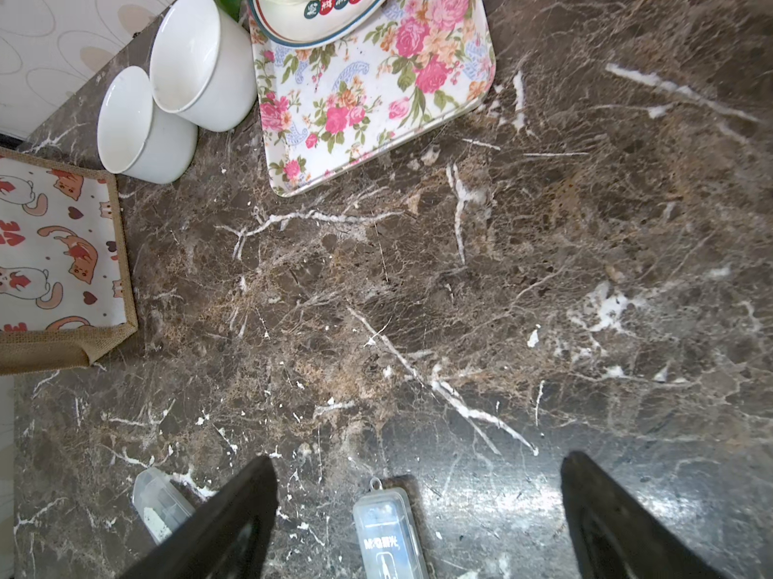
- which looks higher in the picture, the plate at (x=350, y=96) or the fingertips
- The plate at (x=350, y=96) is higher in the picture.
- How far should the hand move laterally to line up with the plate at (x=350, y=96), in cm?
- To line the gripper up with the plate at (x=350, y=96), it needs to move 6.1 cm left.
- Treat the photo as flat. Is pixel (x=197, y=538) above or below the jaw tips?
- In the photo, pixel (x=197, y=538) is below the jaw tips.
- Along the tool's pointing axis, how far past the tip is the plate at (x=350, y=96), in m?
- Along the gripper's pointing direction, the plate at (x=350, y=96) lies ahead of the fingertips by 0.258 m.
